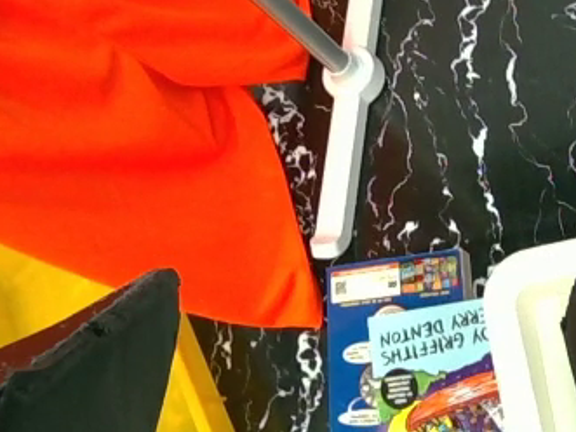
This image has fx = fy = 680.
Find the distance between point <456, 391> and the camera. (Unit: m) 0.515
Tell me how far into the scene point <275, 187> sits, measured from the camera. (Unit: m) 0.685
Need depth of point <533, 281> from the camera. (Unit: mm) 282
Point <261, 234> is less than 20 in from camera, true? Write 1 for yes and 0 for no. 0
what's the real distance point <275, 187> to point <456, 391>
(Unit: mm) 274
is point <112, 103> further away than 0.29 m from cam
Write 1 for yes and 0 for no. 1
